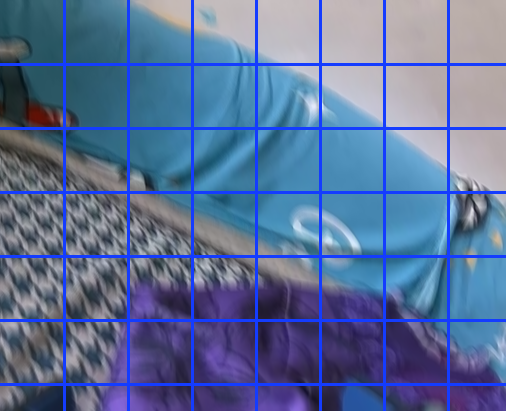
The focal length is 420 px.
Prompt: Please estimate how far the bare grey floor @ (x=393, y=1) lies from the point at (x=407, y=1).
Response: 17 millimeters

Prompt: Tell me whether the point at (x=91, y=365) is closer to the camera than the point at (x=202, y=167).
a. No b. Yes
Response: b

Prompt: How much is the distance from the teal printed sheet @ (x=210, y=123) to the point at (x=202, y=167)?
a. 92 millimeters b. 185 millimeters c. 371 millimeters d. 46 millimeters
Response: d

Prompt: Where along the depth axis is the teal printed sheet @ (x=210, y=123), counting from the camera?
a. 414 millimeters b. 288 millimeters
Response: a

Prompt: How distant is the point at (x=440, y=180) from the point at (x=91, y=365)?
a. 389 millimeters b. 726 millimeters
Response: a

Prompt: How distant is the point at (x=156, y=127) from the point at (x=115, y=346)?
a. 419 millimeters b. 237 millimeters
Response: b

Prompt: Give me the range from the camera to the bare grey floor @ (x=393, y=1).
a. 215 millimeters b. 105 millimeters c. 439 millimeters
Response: c

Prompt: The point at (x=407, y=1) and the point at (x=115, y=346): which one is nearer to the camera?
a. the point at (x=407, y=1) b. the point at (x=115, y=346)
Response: b

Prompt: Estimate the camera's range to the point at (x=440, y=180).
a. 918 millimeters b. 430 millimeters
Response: b

